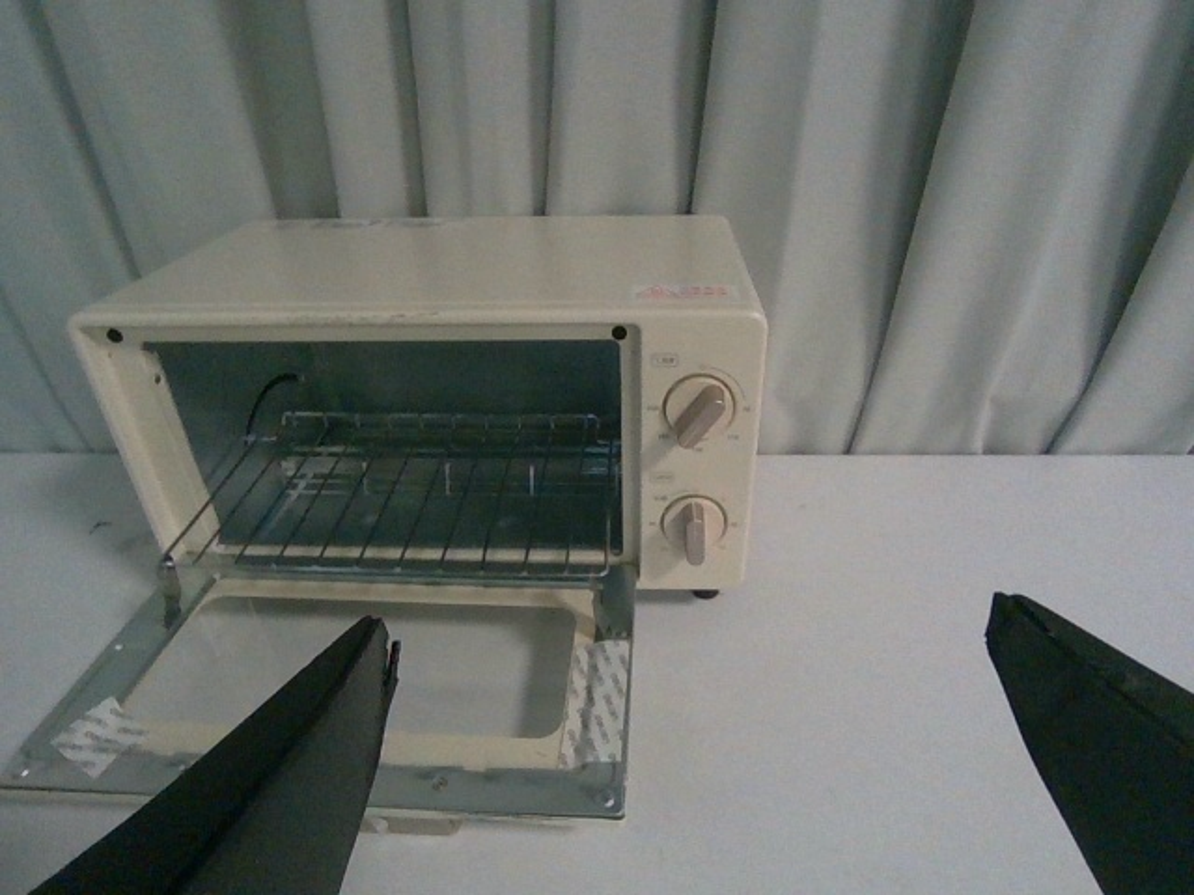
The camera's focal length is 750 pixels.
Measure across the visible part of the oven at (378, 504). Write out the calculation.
True size: about 35.4 cm
Opposite edges: (135, 486), (747, 533)
Size in pixels = sqrt((747 - 135)^2 + (533 - 486)^2) = 614 px
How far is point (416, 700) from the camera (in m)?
0.416
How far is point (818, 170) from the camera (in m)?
0.499
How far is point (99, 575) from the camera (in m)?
0.519
